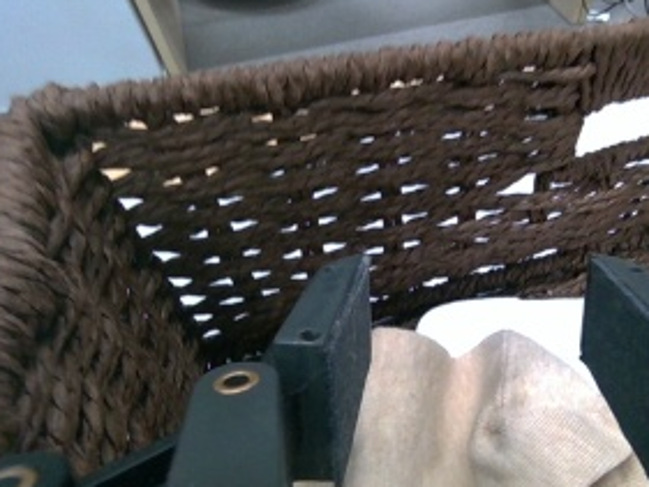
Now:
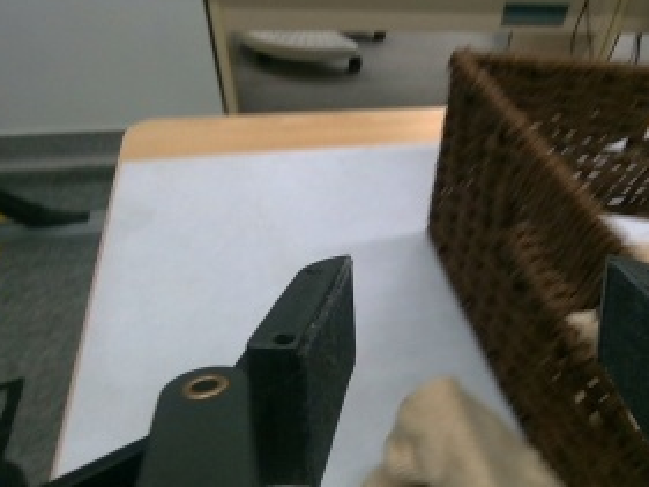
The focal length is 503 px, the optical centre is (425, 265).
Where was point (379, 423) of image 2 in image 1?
out of view
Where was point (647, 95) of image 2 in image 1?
[559, 93]
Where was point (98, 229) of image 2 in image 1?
hidden
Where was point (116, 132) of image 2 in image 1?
hidden
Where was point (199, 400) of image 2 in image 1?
on the gripper
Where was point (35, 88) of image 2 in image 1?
out of view
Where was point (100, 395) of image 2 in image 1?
out of view
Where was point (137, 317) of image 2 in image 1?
out of view
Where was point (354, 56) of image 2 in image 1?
out of view
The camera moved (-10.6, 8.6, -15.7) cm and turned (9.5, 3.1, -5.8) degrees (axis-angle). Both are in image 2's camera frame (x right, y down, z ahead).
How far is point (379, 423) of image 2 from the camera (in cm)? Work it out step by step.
In image 1: out of view, so can't triangulate
Estimated depth: about 24.2 cm
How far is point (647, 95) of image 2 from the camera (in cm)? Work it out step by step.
In image 1: (559, 93)
Lens distortion: small
Without the rotation = (559, 93) rotated by (-9.5, -3.1, 5.8) degrees = (537, 196)
Disparity in x = 537 - 647 = -110 px
Pixels from centre = 537 - 425 = 112 px
Depth = (focal length * move right - pixels from centre * move ahead) / disparity = (503 * (-10.6) - 112 * (-15.7)) / (-110) = (-5331.8 - (-1758.4)) / (-110) = -3573.4 / (-110) = 32.5 cm
